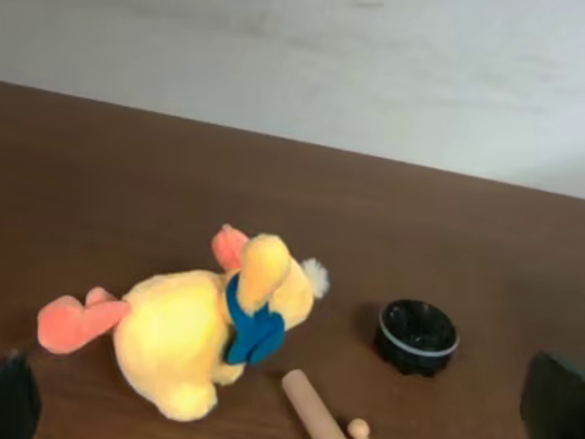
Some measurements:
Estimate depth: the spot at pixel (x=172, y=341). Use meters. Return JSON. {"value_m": 0.261}
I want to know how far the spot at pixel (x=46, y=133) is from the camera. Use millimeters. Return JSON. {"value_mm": 547}
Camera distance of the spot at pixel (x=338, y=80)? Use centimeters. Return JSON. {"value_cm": 58.5}
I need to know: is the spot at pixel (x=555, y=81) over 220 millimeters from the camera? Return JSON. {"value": true}
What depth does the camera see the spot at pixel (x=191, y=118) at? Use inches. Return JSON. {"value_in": 25.1}
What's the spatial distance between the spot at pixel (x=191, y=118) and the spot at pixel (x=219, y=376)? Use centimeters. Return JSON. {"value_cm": 41.7}
